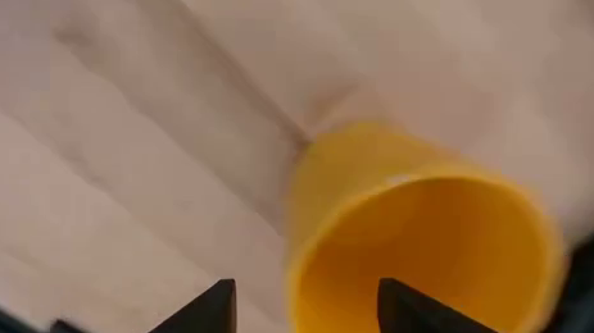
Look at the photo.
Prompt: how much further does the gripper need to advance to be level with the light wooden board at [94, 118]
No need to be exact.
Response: approx. 10 centimeters

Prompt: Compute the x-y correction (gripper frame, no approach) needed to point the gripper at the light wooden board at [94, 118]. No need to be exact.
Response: left by 9 centimeters, up by 3 centimeters

